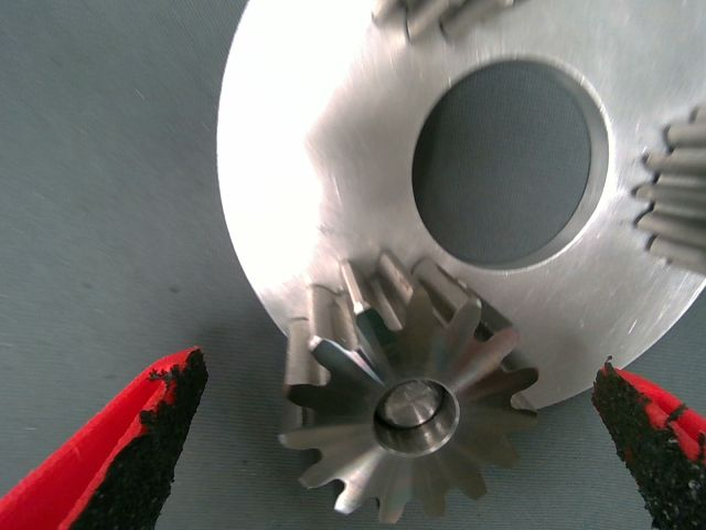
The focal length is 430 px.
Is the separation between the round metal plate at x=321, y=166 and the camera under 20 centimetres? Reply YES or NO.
YES
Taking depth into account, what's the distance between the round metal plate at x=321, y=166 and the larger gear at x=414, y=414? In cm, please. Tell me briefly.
~5.7 centimetres
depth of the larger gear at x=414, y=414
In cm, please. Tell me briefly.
Depth: 8.8 centimetres.
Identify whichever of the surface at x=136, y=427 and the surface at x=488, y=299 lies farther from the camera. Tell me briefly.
Farther: the surface at x=488, y=299
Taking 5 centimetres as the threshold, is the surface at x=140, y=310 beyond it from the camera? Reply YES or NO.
YES
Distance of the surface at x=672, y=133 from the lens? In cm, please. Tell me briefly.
About 10.3 centimetres.
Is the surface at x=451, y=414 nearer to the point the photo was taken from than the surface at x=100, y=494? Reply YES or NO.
NO
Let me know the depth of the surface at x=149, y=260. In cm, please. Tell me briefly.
10.4 centimetres or so.
